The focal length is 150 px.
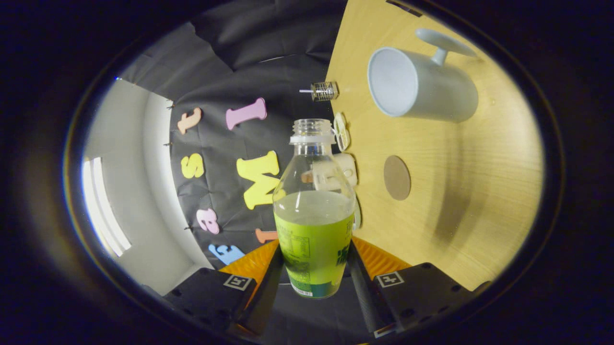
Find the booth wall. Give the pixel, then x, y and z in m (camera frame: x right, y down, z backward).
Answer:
(230, 72), at (-0.565, -0.829, -0.709)

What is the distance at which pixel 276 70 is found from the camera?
2.349ft

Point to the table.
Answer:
(479, 191)

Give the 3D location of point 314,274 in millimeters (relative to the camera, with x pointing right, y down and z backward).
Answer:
(2, 95, -104)

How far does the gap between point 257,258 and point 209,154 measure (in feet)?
3.41

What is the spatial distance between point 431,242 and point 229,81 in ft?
4.17

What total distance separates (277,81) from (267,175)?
66.3 cm

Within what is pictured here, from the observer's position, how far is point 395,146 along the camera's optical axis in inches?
11.04

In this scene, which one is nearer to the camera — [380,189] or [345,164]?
[380,189]

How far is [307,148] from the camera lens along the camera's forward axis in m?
0.10

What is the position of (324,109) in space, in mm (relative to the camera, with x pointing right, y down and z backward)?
(73, -410, -768)

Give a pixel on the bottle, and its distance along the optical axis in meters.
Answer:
(313,215), 0.095 meters

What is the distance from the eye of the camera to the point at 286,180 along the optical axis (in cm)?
10.6

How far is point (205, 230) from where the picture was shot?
1.01m

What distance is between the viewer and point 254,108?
2.583 feet

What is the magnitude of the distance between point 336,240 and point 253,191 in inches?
34.97

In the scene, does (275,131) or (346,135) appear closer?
(346,135)

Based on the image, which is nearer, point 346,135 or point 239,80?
point 346,135

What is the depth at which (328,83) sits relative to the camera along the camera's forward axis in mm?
523

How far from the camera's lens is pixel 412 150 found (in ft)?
0.73
